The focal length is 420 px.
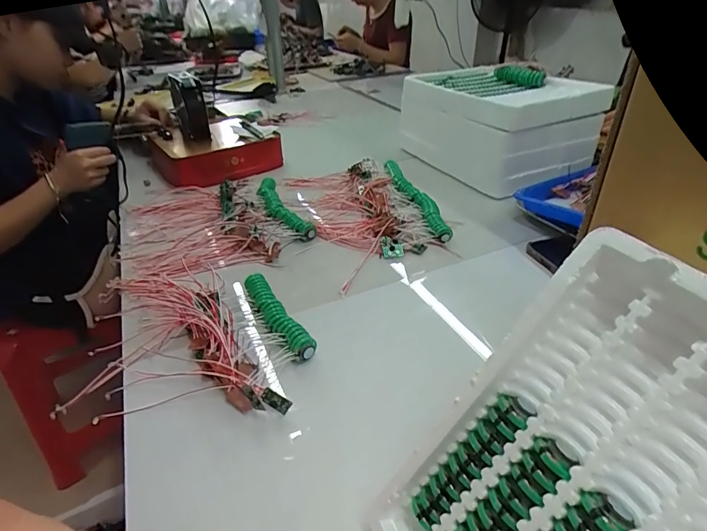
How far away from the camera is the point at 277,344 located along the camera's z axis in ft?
1.464

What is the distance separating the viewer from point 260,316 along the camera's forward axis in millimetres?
483

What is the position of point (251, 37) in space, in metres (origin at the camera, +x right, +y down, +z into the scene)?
(-0.507, -1.133, 2.080)

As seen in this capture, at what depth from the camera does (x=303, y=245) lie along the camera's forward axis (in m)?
0.636

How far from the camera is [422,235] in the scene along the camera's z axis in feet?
2.074

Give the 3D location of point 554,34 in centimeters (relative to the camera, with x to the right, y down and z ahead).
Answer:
(113.4, -129.8, 236.0)

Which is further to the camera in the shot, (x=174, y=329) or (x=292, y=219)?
(x=292, y=219)

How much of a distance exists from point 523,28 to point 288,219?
88.41 inches

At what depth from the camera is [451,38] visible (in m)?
2.494

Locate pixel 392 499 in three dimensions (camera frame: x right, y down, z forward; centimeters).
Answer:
(2.7, 15.9, 28.6)

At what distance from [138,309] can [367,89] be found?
4.628 feet

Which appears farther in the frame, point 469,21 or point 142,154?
point 469,21

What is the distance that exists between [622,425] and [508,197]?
593 millimetres

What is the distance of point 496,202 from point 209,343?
546 mm

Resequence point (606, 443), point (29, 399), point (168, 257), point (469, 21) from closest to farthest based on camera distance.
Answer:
point (606, 443), point (168, 257), point (29, 399), point (469, 21)

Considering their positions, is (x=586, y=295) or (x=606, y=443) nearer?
(x=606, y=443)

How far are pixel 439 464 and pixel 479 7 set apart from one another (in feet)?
8.933

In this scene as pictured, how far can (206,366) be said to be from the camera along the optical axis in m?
0.420

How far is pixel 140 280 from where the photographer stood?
56.9 cm

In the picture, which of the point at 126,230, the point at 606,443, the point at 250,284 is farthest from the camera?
the point at 126,230

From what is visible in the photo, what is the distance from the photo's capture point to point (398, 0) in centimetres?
126.7

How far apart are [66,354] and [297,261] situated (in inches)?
29.52

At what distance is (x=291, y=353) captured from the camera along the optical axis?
434 millimetres
